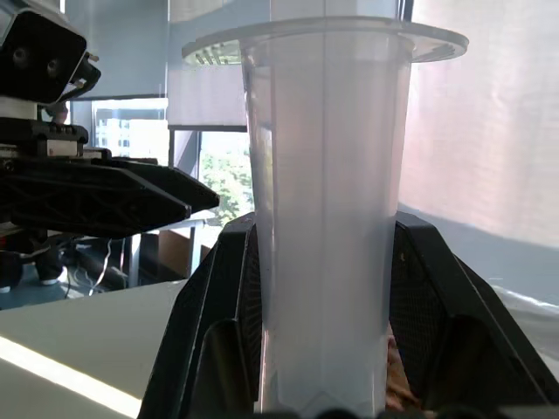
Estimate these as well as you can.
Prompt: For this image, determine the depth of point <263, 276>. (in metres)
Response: 0.085 metres

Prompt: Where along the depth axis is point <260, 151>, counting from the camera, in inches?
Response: 3.0 inches

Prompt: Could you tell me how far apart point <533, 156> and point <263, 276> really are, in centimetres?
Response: 73.9 centimetres

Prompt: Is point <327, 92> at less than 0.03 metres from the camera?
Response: no

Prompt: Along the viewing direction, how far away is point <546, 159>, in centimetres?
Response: 61.9 centimetres

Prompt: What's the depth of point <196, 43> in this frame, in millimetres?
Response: 75 millimetres

